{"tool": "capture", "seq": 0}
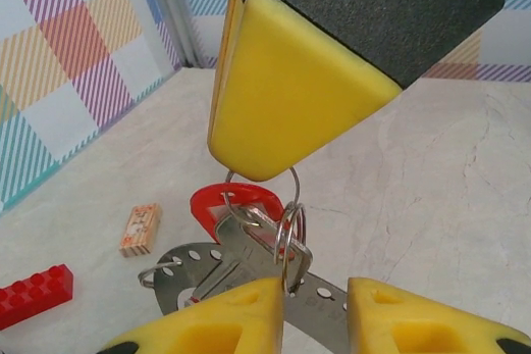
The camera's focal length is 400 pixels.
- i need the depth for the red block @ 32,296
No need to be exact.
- Roughly 36 cm from the viewpoint.
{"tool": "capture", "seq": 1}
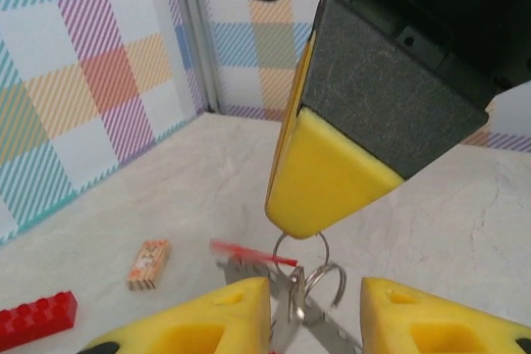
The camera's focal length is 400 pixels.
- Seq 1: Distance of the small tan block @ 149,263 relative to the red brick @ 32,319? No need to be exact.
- 11 cm or so.
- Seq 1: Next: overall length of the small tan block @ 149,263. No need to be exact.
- Roughly 6 cm.
